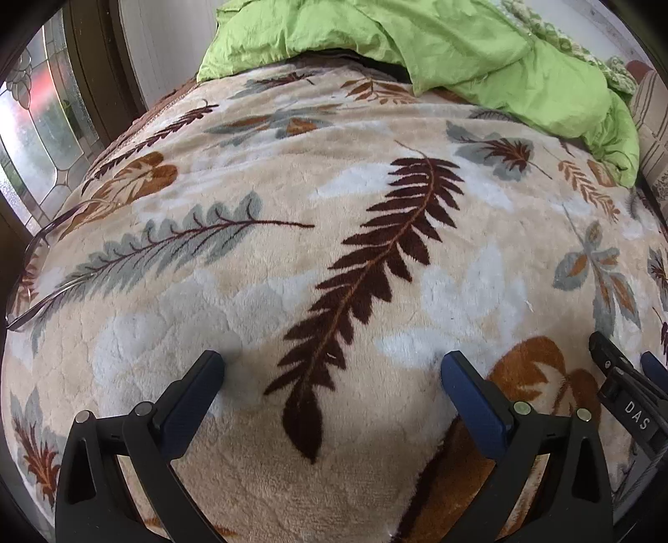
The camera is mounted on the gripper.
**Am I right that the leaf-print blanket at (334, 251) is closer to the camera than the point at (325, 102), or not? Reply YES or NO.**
YES

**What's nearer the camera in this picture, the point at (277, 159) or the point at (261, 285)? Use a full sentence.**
For the point at (277, 159) versus the point at (261, 285), closer to the camera is the point at (261, 285).

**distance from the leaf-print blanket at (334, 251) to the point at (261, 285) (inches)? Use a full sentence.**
The 3D distance between the leaf-print blanket at (334, 251) and the point at (261, 285) comes to 1.7 inches.

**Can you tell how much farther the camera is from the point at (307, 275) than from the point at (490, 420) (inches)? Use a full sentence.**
The extra depth of the point at (307, 275) over the point at (490, 420) is 2.8 inches.

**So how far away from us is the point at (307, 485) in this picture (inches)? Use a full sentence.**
The camera is separated from the point at (307, 485) by 3.0 inches.

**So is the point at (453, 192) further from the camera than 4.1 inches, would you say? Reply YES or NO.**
YES

